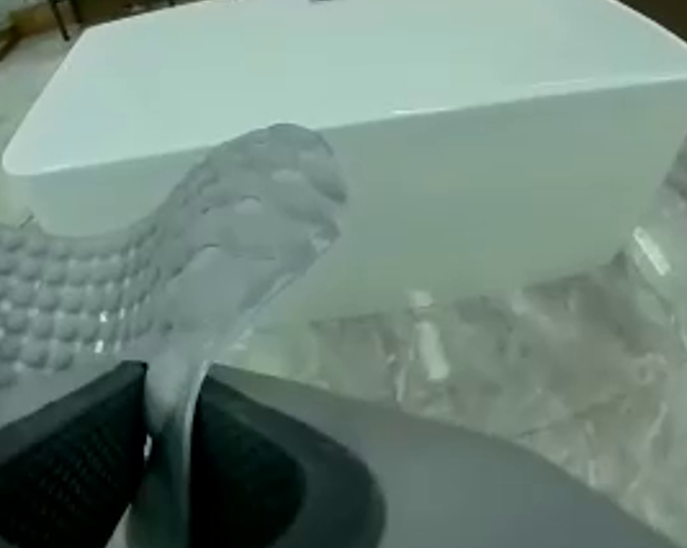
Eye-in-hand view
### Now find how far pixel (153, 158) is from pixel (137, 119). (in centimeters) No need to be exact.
~12cm

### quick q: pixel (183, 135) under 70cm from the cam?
yes

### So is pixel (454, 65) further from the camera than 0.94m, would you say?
no

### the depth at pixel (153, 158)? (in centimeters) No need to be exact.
~49cm

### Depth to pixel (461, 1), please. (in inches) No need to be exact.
~34in

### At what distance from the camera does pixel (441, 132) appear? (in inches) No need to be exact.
~24in

